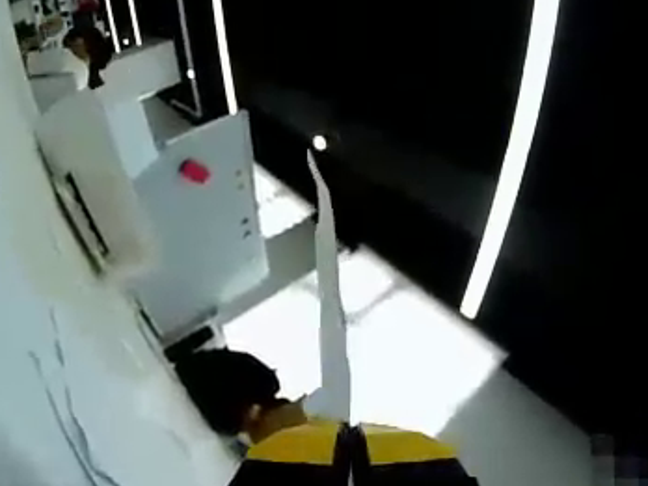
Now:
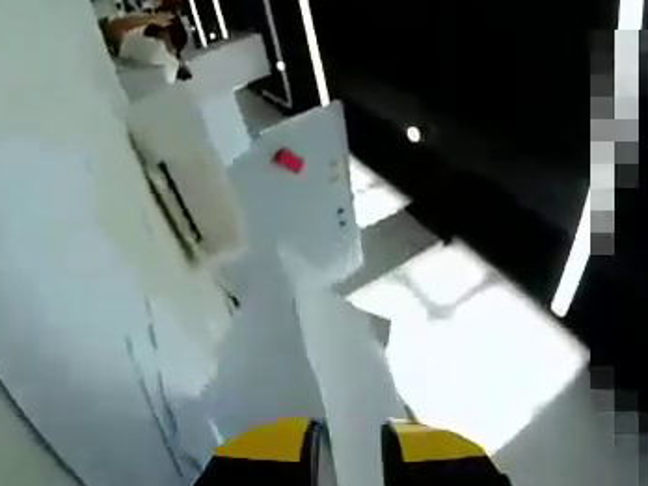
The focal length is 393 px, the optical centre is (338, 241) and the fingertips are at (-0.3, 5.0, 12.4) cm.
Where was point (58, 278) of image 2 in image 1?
out of view
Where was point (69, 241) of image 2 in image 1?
out of view
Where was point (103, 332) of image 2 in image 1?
[12, 349]
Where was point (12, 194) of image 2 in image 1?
out of view
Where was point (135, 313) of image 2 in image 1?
[41, 330]
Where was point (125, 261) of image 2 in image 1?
[32, 276]
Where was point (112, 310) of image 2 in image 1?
[20, 327]
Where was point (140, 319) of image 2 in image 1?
[47, 335]
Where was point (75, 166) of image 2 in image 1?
out of view
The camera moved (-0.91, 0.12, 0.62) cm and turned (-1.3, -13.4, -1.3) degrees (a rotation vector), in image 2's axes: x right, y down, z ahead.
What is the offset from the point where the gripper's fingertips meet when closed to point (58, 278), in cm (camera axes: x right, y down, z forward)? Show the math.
Match in image 1: out of view, so can't triangulate
Depth: about 15.4 cm
Right of the camera: about -13.6 cm
Down from the camera: about 1.8 cm
From the fingertips = (right, down, depth) - fingertips = (-13.6, 1.8, 15.4) - (-0.3, 5.0, 12.4) = (-13.3, -3.2, 3.0) cm
Would closing now pinch that exact spot? no
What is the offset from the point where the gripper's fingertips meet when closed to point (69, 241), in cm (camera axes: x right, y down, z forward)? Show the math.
Match in image 1: out of view, so can't triangulate
Depth: about 18.7 cm
Right of the camera: about -15.5 cm
Down from the camera: about 0.0 cm
From the fingertips = (right, down, depth) - fingertips = (-15.5, 0.0, 18.7) - (-0.3, 5.0, 12.4) = (-15.2, -5.0, 6.3) cm
Would closing now pinch that exact spot? no
